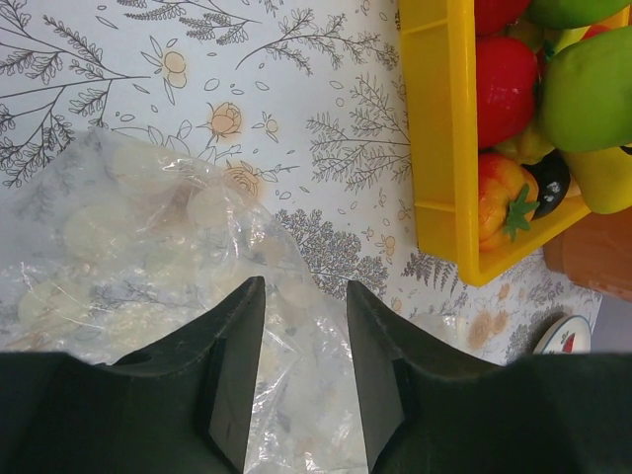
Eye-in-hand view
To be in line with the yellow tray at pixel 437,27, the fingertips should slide 8.2 cm right.
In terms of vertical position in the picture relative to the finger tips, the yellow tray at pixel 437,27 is further up.
